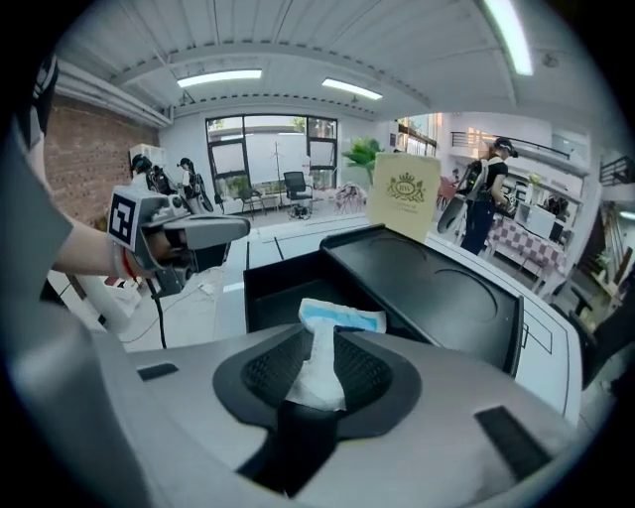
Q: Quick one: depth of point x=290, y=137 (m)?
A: 3.37 m
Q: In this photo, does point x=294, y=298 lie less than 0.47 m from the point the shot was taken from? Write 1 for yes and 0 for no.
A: 1
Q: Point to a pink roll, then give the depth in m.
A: not in the image
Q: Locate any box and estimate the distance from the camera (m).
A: x=437, y=289, 0.13 m
